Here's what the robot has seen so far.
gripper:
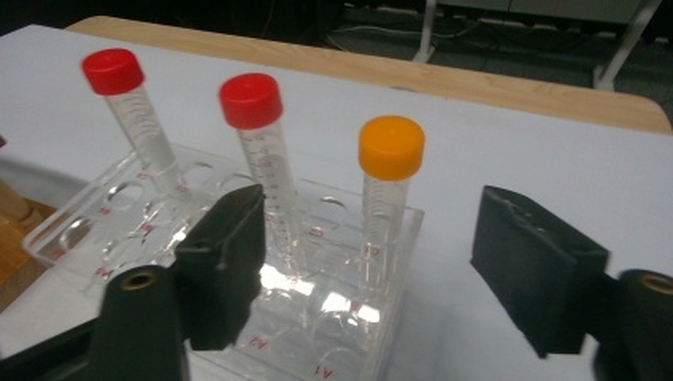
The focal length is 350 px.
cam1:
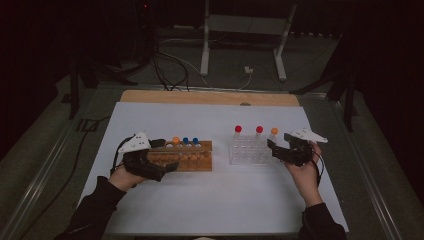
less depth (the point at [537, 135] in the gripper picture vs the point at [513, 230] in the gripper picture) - The point at [513, 230] in the gripper picture
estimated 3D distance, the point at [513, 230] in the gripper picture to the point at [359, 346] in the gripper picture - 6.2cm
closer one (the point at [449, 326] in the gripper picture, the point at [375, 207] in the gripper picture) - The point at [375, 207] in the gripper picture
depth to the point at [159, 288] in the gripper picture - 6.1cm
